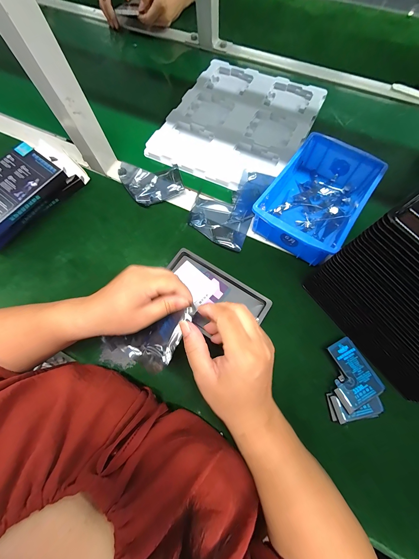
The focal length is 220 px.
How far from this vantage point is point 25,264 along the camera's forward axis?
377 mm

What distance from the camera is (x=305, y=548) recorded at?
19.0 cm

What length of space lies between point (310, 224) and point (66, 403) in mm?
405

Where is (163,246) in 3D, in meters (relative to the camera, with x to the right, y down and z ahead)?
(-0.079, -0.056, 0.379)

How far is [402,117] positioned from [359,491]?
0.67 metres

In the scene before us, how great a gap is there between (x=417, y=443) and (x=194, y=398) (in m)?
0.28

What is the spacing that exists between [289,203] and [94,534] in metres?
0.45

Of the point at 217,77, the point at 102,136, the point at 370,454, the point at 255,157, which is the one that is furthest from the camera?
the point at 217,77

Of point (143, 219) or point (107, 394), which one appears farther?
point (143, 219)

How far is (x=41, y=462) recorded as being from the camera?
16.8 centimetres

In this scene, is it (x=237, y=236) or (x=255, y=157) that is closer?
(x=237, y=236)

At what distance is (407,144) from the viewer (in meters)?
0.43

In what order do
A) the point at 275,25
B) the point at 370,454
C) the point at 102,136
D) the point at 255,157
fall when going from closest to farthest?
1. the point at 370,454
2. the point at 102,136
3. the point at 255,157
4. the point at 275,25

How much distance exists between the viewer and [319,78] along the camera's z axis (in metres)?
0.50

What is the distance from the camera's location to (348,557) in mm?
189

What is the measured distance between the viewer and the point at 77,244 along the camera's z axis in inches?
15.30

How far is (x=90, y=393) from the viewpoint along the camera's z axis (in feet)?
0.74

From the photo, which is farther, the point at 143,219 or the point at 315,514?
the point at 143,219

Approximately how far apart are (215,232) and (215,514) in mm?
339

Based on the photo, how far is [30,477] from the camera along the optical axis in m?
0.16

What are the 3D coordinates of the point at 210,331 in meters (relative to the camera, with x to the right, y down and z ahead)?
(0.001, 0.059, 0.248)

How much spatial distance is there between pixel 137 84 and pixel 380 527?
2.972 ft

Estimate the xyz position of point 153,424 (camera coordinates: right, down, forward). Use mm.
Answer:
(-61, 158, 240)
